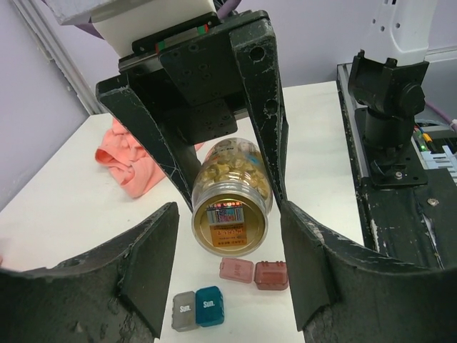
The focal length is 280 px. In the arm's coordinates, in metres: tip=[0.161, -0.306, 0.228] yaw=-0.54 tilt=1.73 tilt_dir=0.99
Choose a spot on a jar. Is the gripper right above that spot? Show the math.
Jar: at (232, 196)
Spot straight below the gripper: (228, 207)
Gap right in the image ≈ 0.006 m
Gap up in the image ≈ -0.004 m
Image right, in the arm's axes = (cos(yaw), sin(yaw)) = (cos(-0.54), sin(-0.54)) = (0.858, -0.514)
Image up, in the arm's axes = (-sin(yaw), cos(yaw)) = (0.514, 0.858)
Move = gap right · image right + gap up · image up = 0.006 · (0.858, -0.514) + (-0.004) · (0.514, 0.858) = (0.003, -0.007) m
New position = tip + move = (0.161, -0.306) + (0.003, -0.007) = (0.164, -0.313) m
Length of the move = √(0.003² + (-0.007)²) = 0.008 m
Lined up (within 0.02 m)? 0.008 < 0.02, so yes
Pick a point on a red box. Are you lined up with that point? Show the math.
Red box: at (270, 278)
Spot straight below the gripper: (228, 207)
Gap right in the image ≈ -0.008 m (measured in the arm's xy plane; from this camera angle, the point appears right of the landing spot)
Gap up in the image ≈ 0.058 m (measured in the arm's xy plane; from this camera angle, the point appears below the landing spot)
Image right, in the arm's axes = (cos(yaw), sin(yaw)) = (cos(-0.54), sin(-0.54)) = (0.858, -0.514)
Image up, in the arm's axes = (-sin(yaw), cos(yaw)) = (0.514, 0.858)
Move = gap right · image right + gap up · image up = -0.008 · (0.858, -0.514) + 0.058 · (0.514, 0.858) = (0.023, 0.054) m
New position = tip + move = (0.161, -0.306) + (0.023, 0.054) = (0.184, -0.252) m
Length of the move = √(0.023² + 0.054²) = 0.059 m
Lined up (within 0.02 m)? 0.059 ≥ 0.02, so no
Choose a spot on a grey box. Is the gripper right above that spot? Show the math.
Grey box: at (183, 319)
Spot straight below the gripper: (228, 207)
Gap right in the image ≈ -0.109 m
Gap up in the image ≈ 0.022 m (measured in the arm's xy plane; from this camera angle, the point appears below the landing spot)
Image right, in the arm's axes = (cos(yaw), sin(yaw)) = (cos(-0.54), sin(-0.54)) = (0.858, -0.514)
Image up, in the arm's axes = (-sin(yaw), cos(yaw)) = (0.514, 0.858)
Move = gap right · image right + gap up · image up = -0.109 · (0.858, -0.514) + 0.022 · (0.514, 0.858) = (-0.082, 0.075) m
New position = tip + move = (0.161, -0.306) + (-0.082, 0.075) = (0.079, -0.231) m
Length of the move = √((-0.082)² + 0.075²) = 0.111 m
Lined up (within 0.02 m)? 0.111 ≥ 0.02, so no
